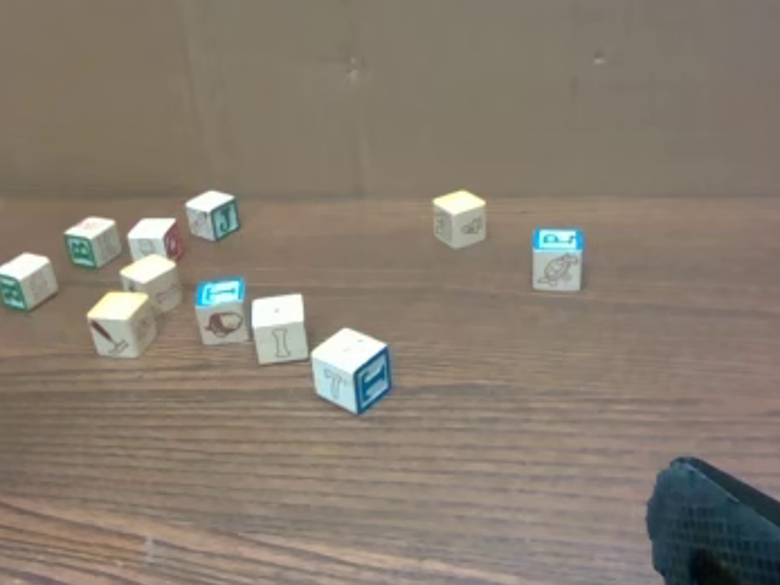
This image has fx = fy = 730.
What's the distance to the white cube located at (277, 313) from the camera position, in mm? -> ~437 mm
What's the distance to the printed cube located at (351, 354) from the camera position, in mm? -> ~390 mm
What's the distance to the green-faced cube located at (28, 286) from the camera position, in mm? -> ~536 mm
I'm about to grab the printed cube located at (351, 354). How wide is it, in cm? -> ~4.1 cm
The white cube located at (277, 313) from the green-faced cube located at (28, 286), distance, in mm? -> ~212 mm
